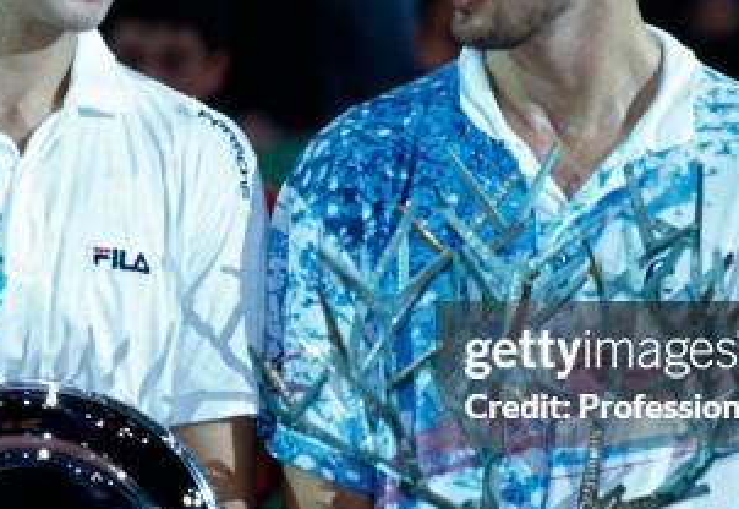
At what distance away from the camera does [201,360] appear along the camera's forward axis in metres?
7.70

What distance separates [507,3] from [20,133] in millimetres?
724

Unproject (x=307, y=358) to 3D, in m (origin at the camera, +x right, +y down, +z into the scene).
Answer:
(-0.09, 0.14, 7.61)

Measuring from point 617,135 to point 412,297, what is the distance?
0.46 m

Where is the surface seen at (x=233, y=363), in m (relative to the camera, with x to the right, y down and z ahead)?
(-0.19, 0.15, 7.72)

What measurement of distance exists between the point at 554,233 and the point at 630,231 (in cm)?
10

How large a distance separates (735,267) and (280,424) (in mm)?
669

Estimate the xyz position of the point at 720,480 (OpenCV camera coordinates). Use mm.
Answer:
(479, 309, 7525)

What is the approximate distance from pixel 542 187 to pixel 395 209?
22cm

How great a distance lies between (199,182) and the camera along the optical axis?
7.80 metres

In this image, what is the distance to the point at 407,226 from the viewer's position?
7560 millimetres

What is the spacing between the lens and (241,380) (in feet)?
25.4

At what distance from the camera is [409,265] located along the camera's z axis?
7.60m

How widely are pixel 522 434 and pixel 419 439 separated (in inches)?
6.2

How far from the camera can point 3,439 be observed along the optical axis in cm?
730

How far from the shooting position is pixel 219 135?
7.91 m

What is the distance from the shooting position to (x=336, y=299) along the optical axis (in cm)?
757

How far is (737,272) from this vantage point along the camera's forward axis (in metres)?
7.58
